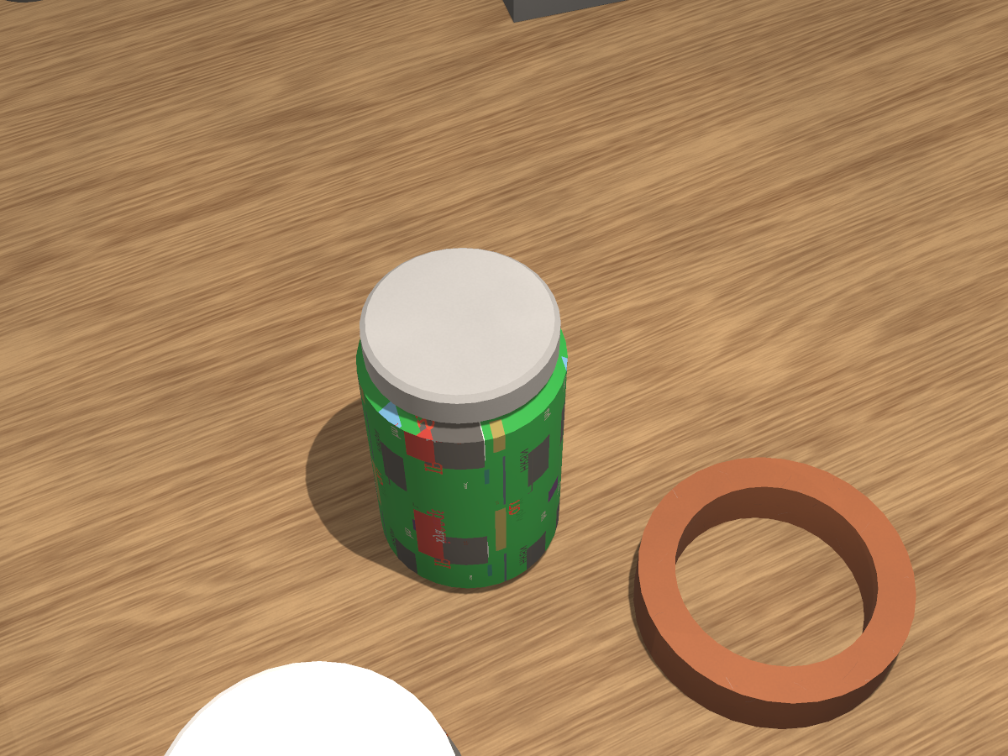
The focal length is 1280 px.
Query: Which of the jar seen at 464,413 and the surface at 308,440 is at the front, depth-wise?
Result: The jar seen at 464,413
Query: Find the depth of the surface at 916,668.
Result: Around 484 millimetres
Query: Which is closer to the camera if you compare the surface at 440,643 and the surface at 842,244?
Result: The surface at 440,643
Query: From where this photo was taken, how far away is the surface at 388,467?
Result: Around 451 millimetres
